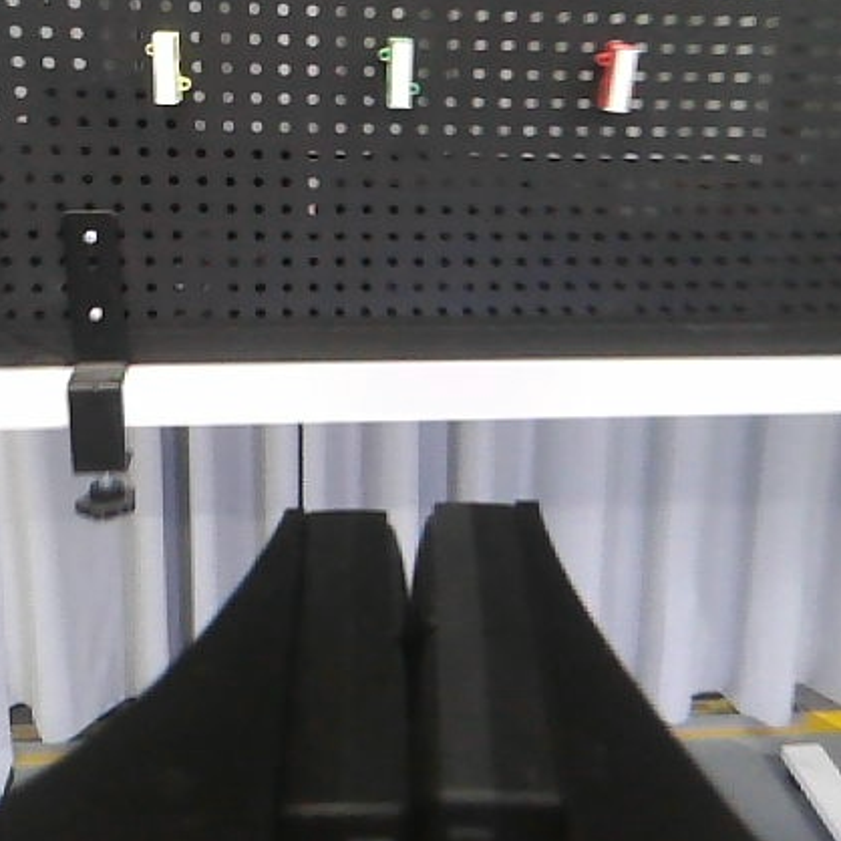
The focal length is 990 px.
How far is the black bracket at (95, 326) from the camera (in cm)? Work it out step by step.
Actual size ≈ 18.2 cm
Edges: (91, 211), (104, 518)
Apparent size = √((104 - 91)² + (518 - 211)²) = 307 px
Depth = focal length × actual size / apparent size = 990 × 18.2 / 307 = 58.7 cm
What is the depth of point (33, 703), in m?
1.451
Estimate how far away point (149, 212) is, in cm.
58.2
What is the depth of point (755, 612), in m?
1.516
